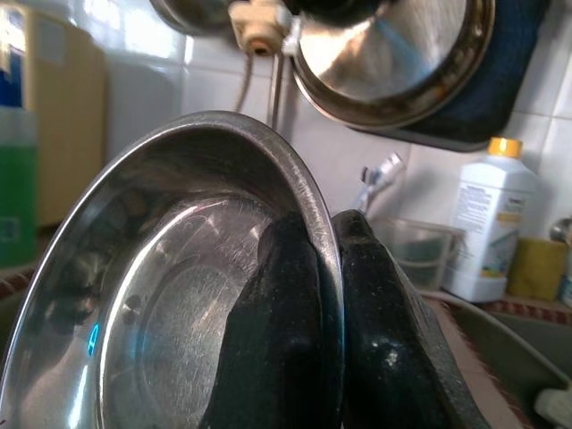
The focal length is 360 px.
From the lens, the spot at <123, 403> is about 0.155 meters away.
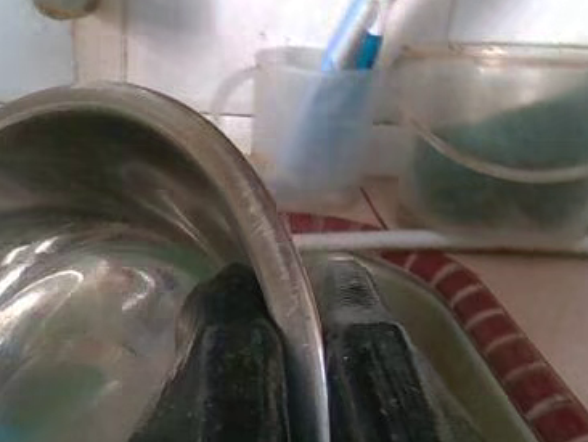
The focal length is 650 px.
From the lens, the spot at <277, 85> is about 0.350 meters away.
